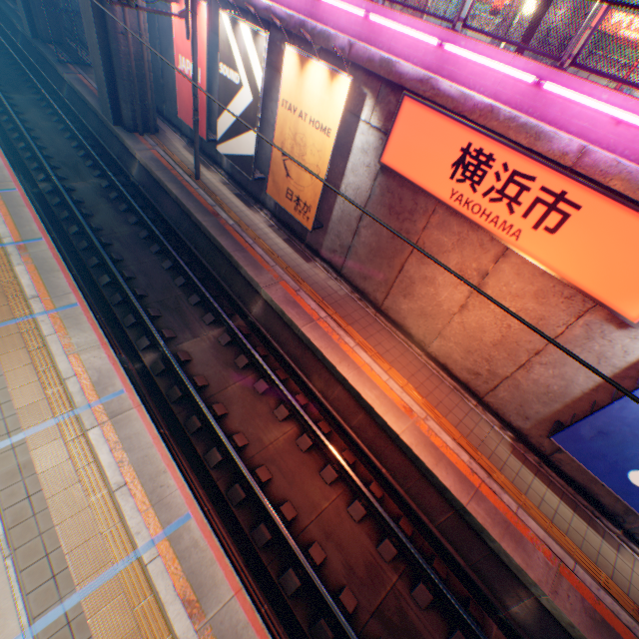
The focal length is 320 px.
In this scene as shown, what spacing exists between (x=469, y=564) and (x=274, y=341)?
7527mm

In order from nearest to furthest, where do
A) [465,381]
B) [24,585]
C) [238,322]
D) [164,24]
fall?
[24,585], [465,381], [238,322], [164,24]

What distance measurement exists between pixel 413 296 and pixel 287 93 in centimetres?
710

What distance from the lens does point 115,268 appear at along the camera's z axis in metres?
10.5

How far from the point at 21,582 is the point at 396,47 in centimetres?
1261

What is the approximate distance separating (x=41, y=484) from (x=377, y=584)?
682cm

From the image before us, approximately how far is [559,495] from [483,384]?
10.1 feet

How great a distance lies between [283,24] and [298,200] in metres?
4.80

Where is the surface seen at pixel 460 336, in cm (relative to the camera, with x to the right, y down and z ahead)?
(392, 49, 888)

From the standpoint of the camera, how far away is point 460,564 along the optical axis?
23.9ft

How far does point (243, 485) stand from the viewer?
7.34 m

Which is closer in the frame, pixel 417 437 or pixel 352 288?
pixel 417 437

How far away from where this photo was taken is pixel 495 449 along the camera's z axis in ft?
27.5

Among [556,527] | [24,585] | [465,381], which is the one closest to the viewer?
[24,585]

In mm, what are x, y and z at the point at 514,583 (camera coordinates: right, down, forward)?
(4210, 5696, 6891)

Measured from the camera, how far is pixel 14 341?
23.5 feet

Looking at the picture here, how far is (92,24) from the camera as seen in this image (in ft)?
42.9

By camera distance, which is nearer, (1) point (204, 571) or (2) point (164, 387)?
(1) point (204, 571)

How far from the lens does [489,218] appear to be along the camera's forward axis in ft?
23.4

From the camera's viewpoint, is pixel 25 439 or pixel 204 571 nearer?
pixel 204 571

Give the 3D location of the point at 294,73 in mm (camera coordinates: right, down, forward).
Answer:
(-720, -6957, 9031)

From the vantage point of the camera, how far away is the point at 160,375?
8781 mm

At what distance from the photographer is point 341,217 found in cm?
1050
